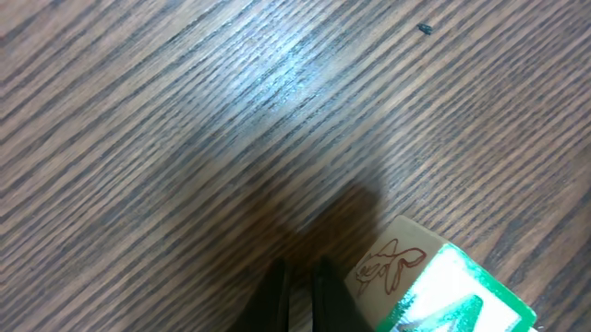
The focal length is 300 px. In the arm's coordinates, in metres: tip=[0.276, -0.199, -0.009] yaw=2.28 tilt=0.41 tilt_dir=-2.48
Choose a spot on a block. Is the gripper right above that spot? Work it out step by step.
Block: at (421, 290)
Going straight down, the gripper lands at: (293, 270)
Offset right in the image ~ 0.029 m
Offset up in the image ~ 0.008 m, ignoring height (the point only appears below the landing spot because of the viewpoint)
Image right, in the arm's axes = (cos(yaw), sin(yaw)) = (cos(2.28), sin(2.28)) = (-0.651, 0.759)
Image up, in the arm's axes = (-sin(yaw), cos(yaw)) = (-0.759, -0.651)
Move = offset right * image right + offset up * image up = 0.029 * (-0.651, 0.759) + 0.008 * (-0.759, -0.651) = (-0.025, 0.017) m
New position = tip + move = (0.276, -0.199) + (-0.025, 0.017) = (0.251, -0.182) m
Length of the move = sqrt((-0.025)**2 + 0.017**2) = 0.030 m
Lined up (within 0.02 m)? 0.030 >= 0.02, so no
